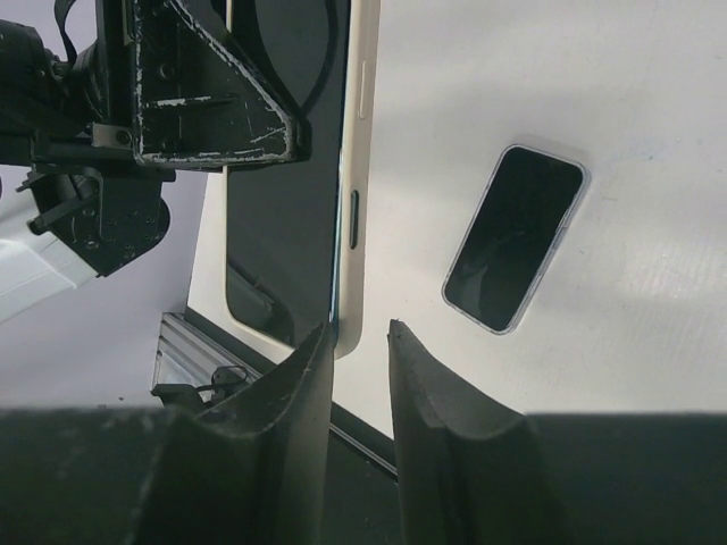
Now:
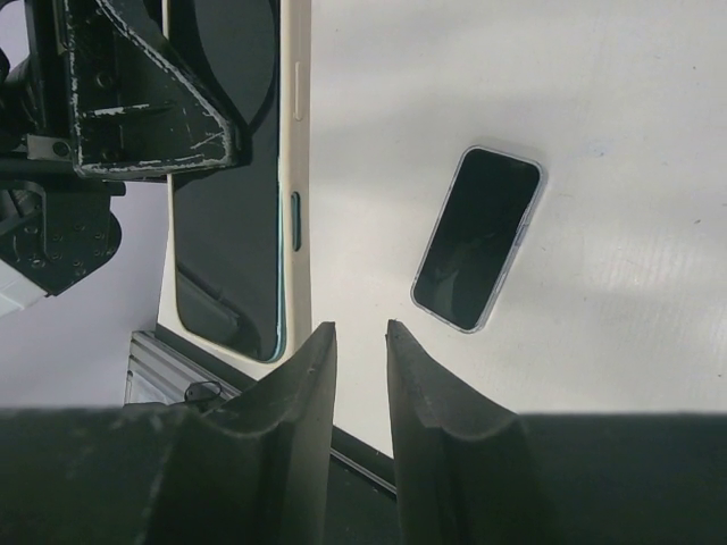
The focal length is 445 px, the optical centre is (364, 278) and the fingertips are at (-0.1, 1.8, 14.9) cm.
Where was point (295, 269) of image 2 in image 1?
[351, 267]
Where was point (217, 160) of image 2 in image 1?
[277, 155]
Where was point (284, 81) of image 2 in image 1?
[351, 79]
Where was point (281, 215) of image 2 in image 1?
[339, 212]
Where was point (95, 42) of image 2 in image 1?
[161, 34]
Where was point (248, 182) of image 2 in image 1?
[304, 177]
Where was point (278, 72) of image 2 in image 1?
[343, 69]
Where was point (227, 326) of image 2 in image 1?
[263, 311]
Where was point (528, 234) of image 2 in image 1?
[567, 237]
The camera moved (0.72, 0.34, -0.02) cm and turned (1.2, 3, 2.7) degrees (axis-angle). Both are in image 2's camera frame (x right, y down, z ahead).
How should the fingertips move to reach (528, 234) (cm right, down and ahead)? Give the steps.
Match in image 1: (567, 237)
Lens distortion: small
With the camera's turn undone = (567, 237) rotated by (-1.2, -3, -2.7) degrees = (537, 238)
Parallax in x = 537 - 528 = 9 px, too small to triangulate
Depth by eye ~ 35.2 cm
Right of the camera = (x - centre x) * depth / focal length = (528 - 364) * 35.2 / 445 = 13.0 cm
Down from the camera = (y - centre y) * depth / focal length = (234 - 278) * 35.2 / 445 = -3.5 cm
From the fingertips = (right, down, depth) - fingertips = (13.0, -3.5, 35.2) - (-0.1, 1.8, 14.9) = (13.1, -5.3, 20.3) cm
Between the fingers? no
